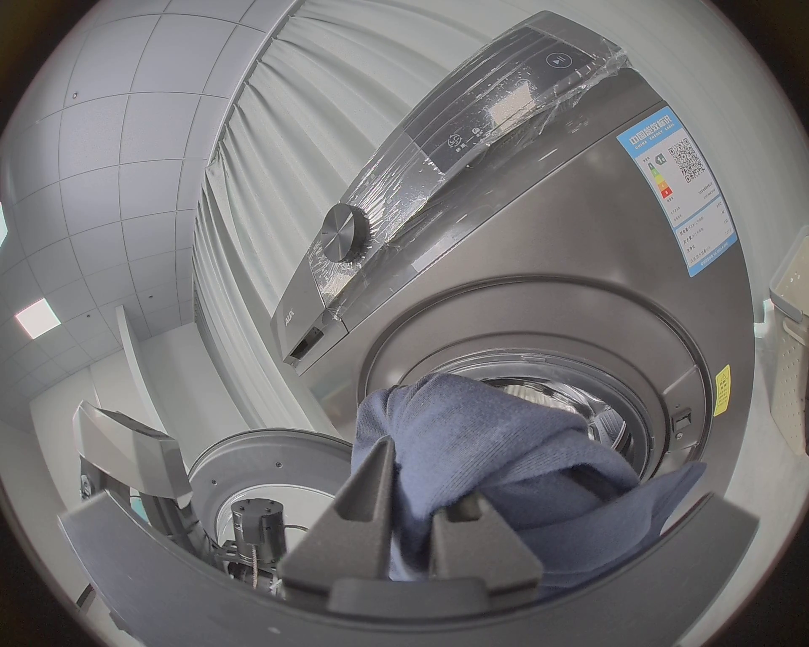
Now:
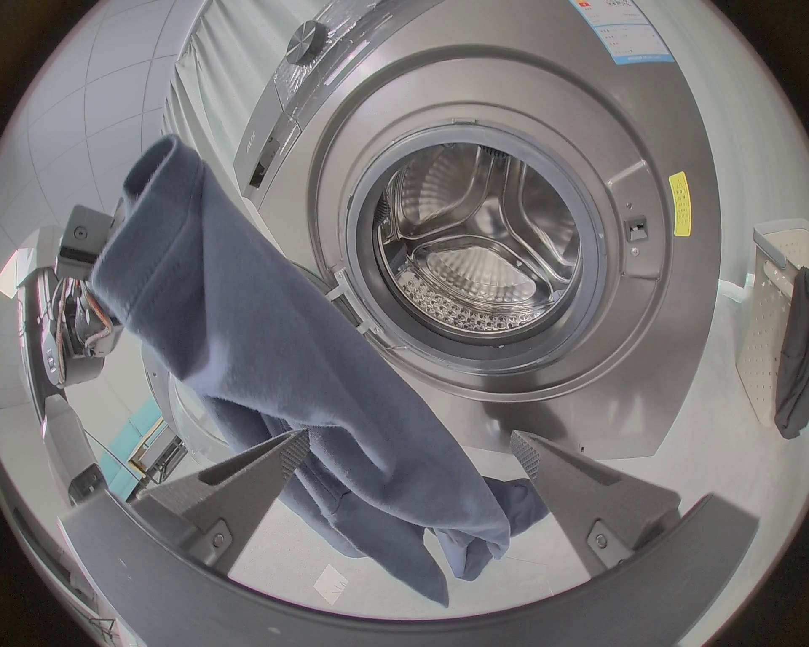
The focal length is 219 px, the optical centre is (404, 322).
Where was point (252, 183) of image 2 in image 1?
[294, 354]
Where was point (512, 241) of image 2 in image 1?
hidden
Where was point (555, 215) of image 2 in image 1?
hidden
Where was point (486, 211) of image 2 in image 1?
hidden
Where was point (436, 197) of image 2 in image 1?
hidden
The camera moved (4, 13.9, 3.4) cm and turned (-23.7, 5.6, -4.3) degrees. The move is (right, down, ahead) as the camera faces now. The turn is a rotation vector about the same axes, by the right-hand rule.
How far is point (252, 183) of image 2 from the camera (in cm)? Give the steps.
Same point in image 1: (294, 354)
Lens distortion: too large to triangulate
Depth by eye ~ 29.3 cm
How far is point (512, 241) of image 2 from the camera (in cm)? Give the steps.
Same point in image 1: hidden, so can't triangulate
Depth by eye ~ 44.4 cm
